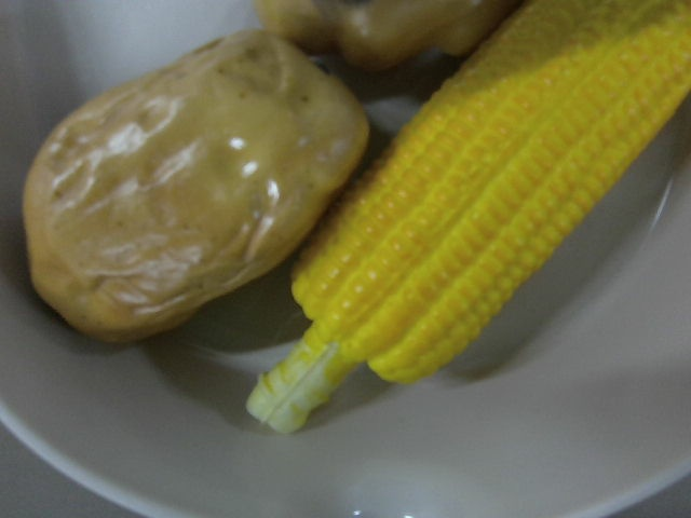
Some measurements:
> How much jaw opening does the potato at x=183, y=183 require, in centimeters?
5.7 cm
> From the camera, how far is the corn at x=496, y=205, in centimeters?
12.4 cm
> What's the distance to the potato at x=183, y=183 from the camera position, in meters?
0.114 m
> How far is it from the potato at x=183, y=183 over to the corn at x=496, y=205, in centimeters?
7.5 cm
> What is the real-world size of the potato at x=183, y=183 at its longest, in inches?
3.6 in
